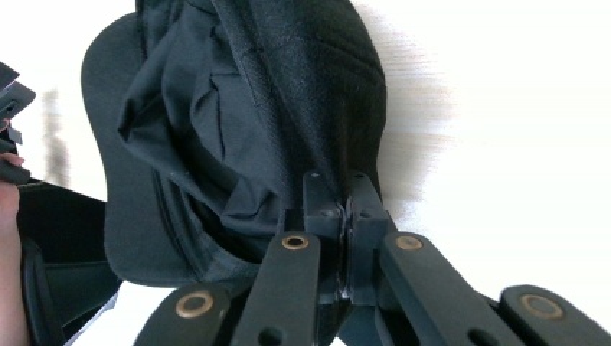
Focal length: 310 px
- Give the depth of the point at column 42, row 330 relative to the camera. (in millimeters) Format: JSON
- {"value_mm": 481}
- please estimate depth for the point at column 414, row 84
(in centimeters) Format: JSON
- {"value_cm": 17.1}
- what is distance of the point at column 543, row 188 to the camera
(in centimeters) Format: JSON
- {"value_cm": 15.1}
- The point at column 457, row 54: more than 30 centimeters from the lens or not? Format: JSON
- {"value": false}
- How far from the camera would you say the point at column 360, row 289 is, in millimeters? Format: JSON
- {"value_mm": 83}
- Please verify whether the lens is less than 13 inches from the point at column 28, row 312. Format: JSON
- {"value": false}
